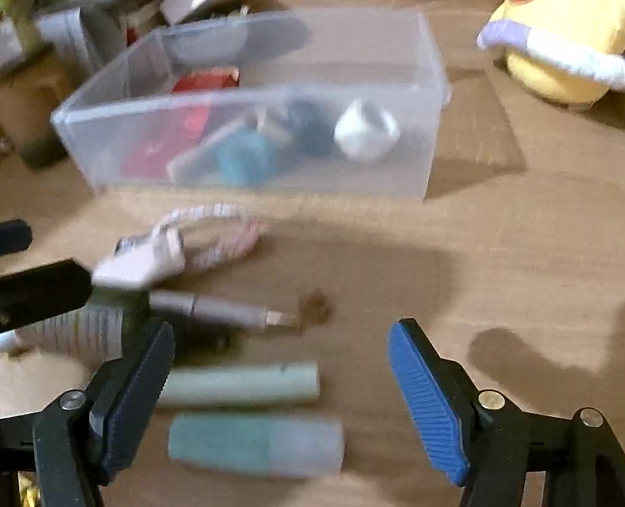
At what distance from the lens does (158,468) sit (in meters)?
0.137

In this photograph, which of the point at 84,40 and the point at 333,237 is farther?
the point at 84,40

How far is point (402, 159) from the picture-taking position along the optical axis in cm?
20.1

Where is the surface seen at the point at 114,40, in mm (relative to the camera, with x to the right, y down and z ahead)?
(-210, -230, 314)

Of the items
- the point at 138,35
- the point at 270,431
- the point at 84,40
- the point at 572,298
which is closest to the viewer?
the point at 270,431

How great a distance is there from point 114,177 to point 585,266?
0.330 m

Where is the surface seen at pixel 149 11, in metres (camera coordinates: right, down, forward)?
(-0.176, -0.269, 0.323)

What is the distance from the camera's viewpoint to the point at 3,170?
1.074ft

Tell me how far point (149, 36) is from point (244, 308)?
0.287 metres

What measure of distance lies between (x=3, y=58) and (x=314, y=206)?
404 mm

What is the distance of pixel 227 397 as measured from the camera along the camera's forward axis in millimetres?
148

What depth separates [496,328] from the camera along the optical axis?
165mm

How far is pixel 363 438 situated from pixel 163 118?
201 mm

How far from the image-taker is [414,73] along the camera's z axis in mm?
298

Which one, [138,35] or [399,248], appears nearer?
[399,248]

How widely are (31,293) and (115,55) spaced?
0.342m

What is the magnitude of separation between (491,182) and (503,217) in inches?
1.25

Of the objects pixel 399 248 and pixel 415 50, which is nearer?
pixel 399 248

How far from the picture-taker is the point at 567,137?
0.821 feet

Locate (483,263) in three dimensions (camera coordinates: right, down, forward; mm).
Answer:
(93, 6, 189)

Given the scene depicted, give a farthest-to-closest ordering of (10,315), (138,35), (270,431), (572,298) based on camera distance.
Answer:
(138,35) > (572,298) > (270,431) > (10,315)

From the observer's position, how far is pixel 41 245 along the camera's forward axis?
23.6 centimetres

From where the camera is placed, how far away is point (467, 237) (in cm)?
20.2
